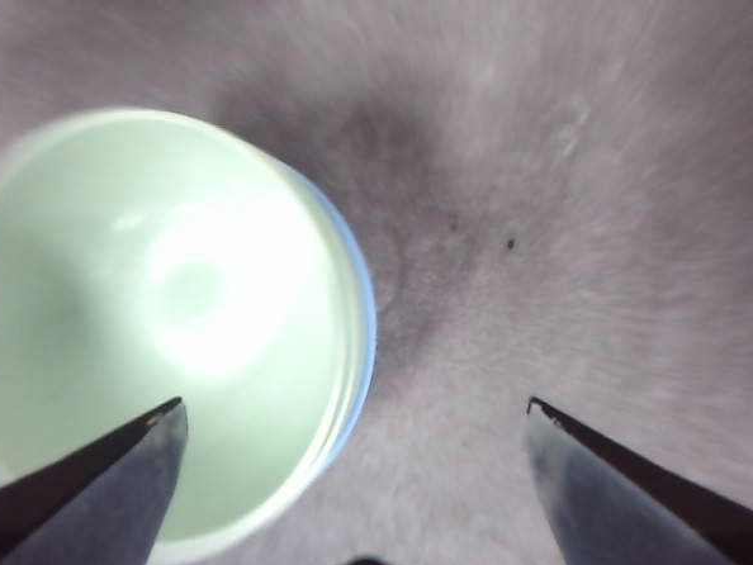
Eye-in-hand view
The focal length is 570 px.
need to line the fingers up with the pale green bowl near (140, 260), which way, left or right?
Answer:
left
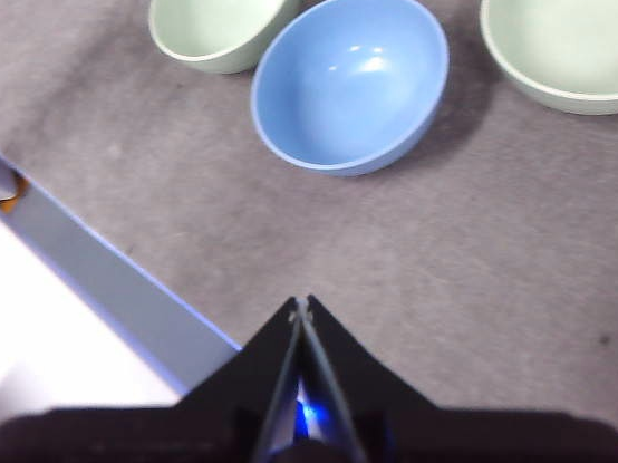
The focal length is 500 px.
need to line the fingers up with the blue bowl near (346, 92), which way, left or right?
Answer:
right
